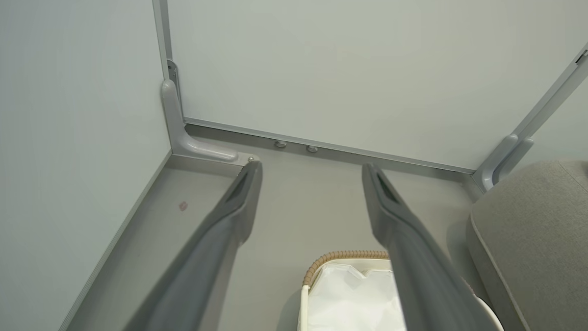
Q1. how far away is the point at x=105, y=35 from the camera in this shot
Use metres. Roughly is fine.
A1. 0.31

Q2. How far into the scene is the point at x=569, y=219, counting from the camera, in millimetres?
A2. 377

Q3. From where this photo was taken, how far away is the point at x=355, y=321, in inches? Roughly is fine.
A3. 17

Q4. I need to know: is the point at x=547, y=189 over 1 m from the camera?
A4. Nope

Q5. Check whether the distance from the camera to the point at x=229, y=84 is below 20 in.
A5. Nope

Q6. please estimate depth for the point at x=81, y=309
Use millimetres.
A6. 417

